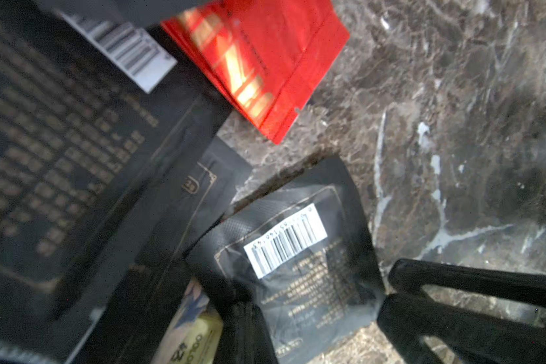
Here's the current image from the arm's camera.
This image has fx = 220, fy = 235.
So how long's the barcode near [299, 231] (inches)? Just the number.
1.4
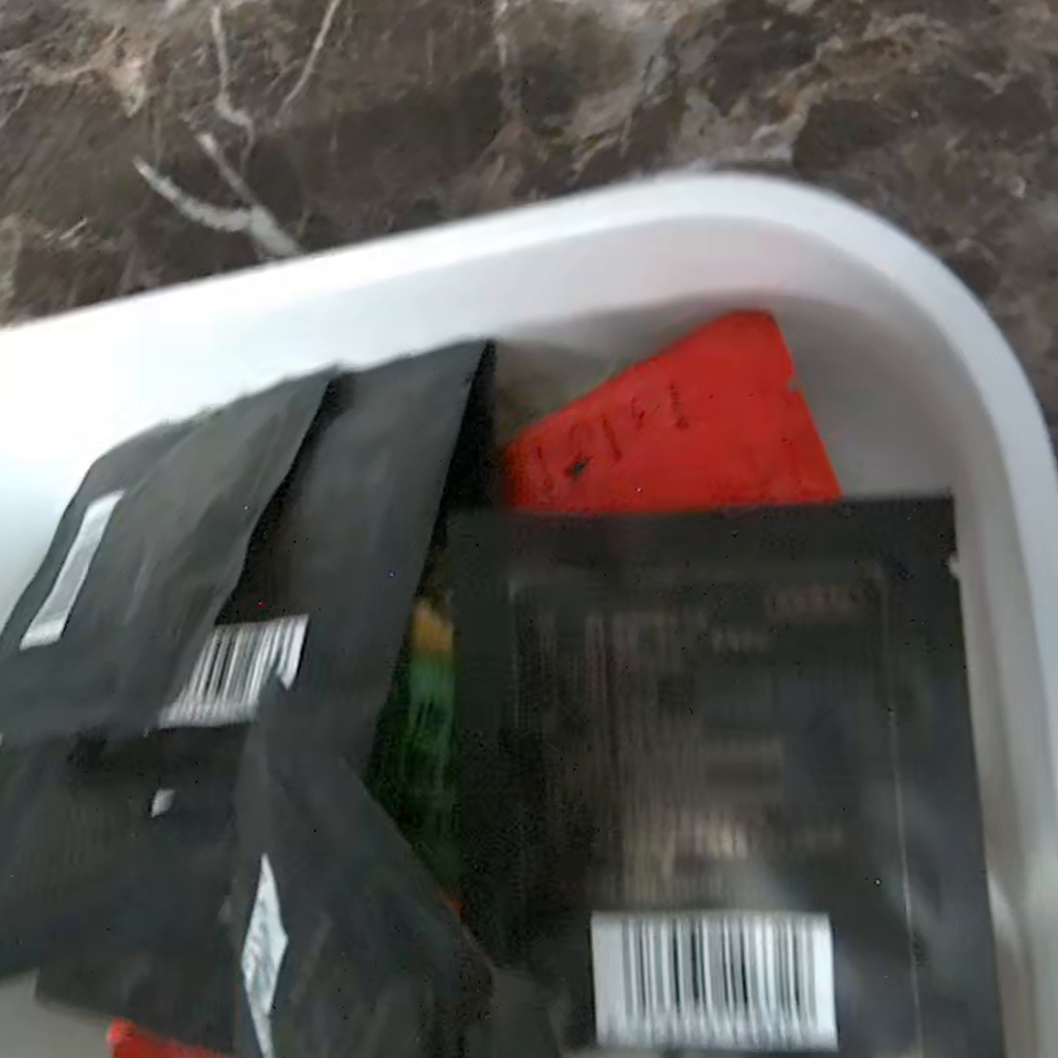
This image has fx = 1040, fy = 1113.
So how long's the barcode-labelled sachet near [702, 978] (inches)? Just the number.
1.4
